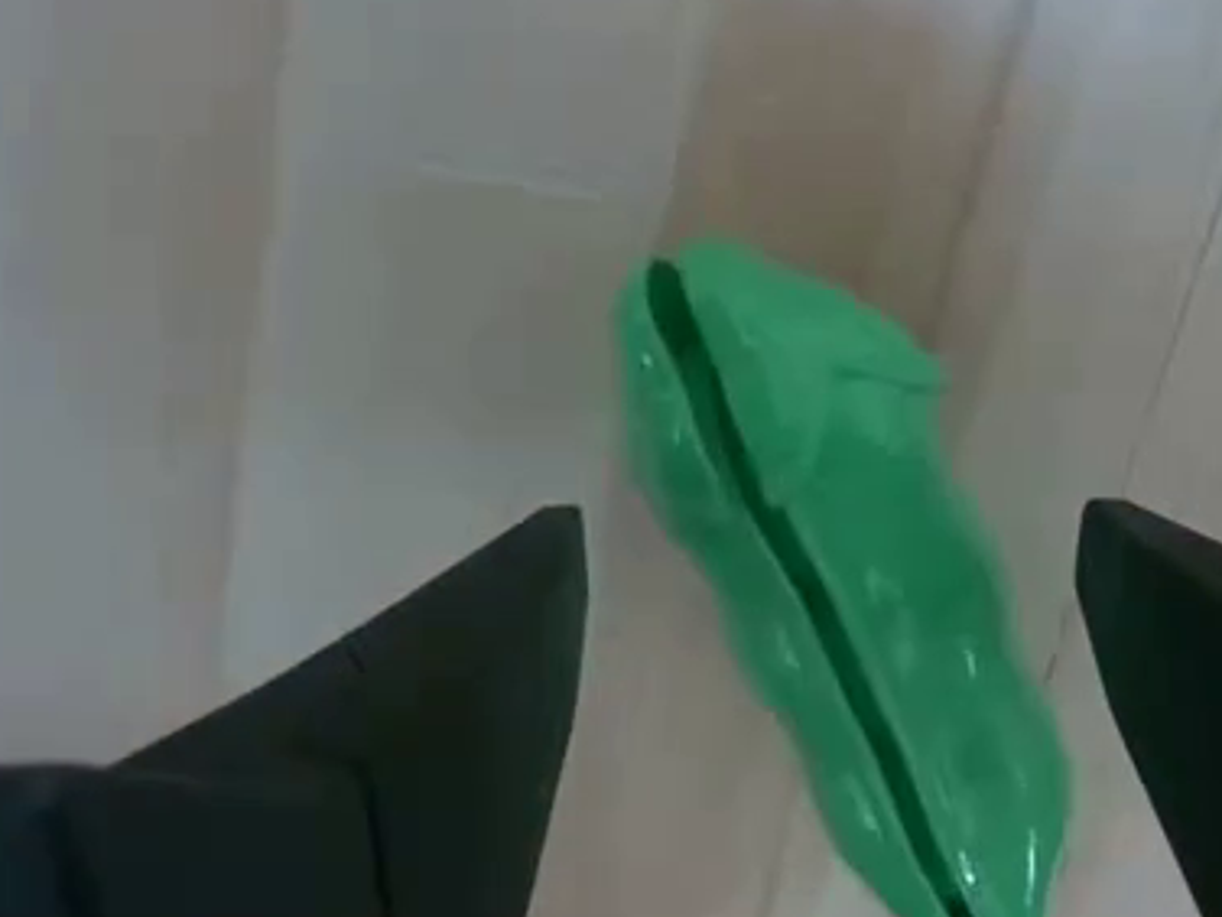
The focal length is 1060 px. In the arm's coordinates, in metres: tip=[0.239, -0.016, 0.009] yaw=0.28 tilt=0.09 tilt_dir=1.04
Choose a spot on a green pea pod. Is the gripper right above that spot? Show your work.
Green pea pod: pixel (827, 534)
Going straight down, the gripper lands at: (839, 541)
Gap right in the image ~ -0.002 m
Gap up in the image ~ 0.002 m
Image right, in the arm's axes = (cos(yaw), sin(yaw)) = (cos(0.28), sin(0.28)) = (0.961, 0.276)
Image up, in the arm's axes = (-sin(yaw), cos(yaw)) = (-0.276, 0.961)
Move = gap right * image right + gap up * image up = -0.002 * (0.961, 0.276) + 0.002 * (-0.276, 0.961) = (-0.002, 0.001) m
Target = tip + move = (0.239, -0.016) + (-0.002, 0.001) = (0.237, -0.015) m
Length of the move = sqrt((-0.002)**2 + 0.001**2) = 0.002 m
Lined up (within 0.02 m)? 0.002 < 0.02, so yes
